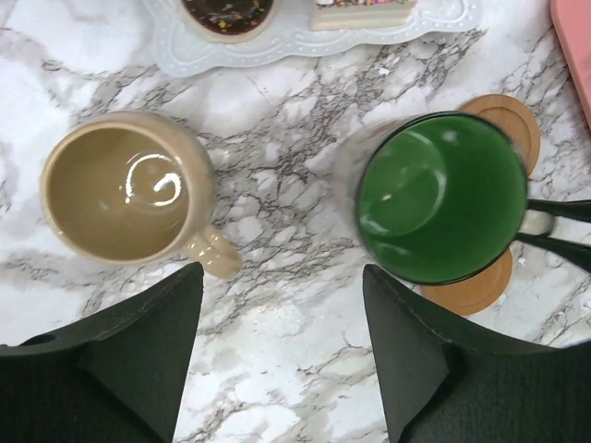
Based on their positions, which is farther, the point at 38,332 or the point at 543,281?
the point at 543,281

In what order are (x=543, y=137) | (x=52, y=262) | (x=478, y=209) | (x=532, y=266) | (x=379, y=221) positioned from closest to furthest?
1. (x=478, y=209)
2. (x=379, y=221)
3. (x=52, y=262)
4. (x=543, y=137)
5. (x=532, y=266)

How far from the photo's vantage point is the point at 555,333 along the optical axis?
370 millimetres

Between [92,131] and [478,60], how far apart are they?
0.299 m

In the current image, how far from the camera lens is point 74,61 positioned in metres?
0.270

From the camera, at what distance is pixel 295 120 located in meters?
0.297

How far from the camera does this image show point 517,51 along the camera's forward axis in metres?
0.304

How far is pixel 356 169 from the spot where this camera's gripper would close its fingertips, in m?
0.095

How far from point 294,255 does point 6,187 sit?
23.7 centimetres

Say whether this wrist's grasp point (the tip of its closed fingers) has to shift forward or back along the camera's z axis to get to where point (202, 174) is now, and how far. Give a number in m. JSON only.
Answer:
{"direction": "forward", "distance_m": 0.078}

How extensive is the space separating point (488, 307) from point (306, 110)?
25.9 cm

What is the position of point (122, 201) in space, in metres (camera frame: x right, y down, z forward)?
(-0.138, -0.019, 0.282)

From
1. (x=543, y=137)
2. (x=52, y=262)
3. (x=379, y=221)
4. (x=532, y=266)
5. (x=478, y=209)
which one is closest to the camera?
(x=478, y=209)

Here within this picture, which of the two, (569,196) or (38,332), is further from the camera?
(569,196)

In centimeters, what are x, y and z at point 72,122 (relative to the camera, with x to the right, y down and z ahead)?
(-17.6, -8.1, 27.8)

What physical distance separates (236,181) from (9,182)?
17.8cm

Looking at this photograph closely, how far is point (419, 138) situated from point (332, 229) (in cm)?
10.8

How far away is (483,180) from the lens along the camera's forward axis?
235mm

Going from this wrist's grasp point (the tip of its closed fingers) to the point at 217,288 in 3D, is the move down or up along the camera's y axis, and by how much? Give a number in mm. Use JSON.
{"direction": "down", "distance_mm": 36}

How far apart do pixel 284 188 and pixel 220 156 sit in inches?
2.34

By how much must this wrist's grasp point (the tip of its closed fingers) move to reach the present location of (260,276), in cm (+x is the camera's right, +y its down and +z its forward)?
(-2.7, 2.6, 17.3)

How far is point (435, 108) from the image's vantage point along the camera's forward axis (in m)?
0.307

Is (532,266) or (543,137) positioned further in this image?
(532,266)

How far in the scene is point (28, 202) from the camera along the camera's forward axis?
28.7 centimetres

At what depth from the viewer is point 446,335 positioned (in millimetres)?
76

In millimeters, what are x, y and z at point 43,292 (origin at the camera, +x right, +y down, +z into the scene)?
(-216, 56, 304)

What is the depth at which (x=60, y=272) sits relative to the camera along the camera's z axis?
30.2 cm
